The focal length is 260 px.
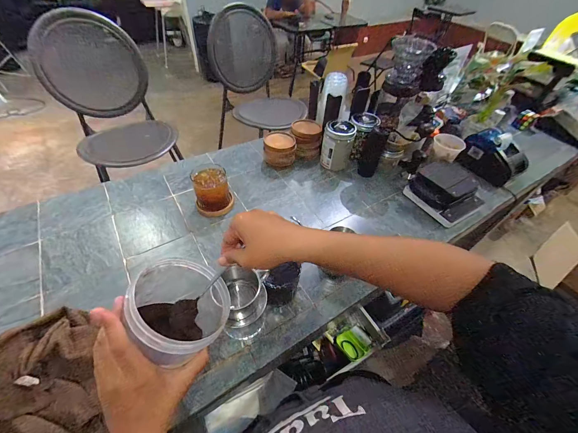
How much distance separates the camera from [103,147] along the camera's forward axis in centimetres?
125.0

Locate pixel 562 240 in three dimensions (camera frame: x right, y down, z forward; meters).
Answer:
(0.872, 0.077, 0.819)

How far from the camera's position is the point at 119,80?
1182 mm

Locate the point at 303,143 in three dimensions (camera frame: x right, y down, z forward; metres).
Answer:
(0.043, -0.223, 0.786)

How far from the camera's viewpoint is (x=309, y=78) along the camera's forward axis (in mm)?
2608

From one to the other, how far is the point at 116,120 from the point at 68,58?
10.80 inches

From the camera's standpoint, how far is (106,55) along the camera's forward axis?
1114mm

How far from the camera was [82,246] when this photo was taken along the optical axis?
0.576 meters

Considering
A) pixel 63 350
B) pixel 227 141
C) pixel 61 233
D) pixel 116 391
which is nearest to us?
pixel 116 391

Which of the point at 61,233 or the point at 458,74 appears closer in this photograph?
the point at 61,233

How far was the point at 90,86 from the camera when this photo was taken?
44.68 inches

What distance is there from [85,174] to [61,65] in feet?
2.841

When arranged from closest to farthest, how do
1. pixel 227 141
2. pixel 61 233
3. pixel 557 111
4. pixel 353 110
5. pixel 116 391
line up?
1. pixel 116 391
2. pixel 61 233
3. pixel 353 110
4. pixel 557 111
5. pixel 227 141

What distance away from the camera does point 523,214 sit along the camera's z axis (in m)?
1.881

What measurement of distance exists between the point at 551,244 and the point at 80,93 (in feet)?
6.239

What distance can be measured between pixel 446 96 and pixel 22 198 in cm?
257.4

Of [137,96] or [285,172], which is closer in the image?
[285,172]

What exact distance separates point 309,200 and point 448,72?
3.013ft

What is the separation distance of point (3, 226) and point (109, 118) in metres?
0.822

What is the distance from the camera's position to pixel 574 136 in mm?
958

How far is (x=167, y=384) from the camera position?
28.4 cm

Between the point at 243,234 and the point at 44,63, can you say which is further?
the point at 44,63

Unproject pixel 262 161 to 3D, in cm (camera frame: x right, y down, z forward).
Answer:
(-8.3, -17.1, 80.2)
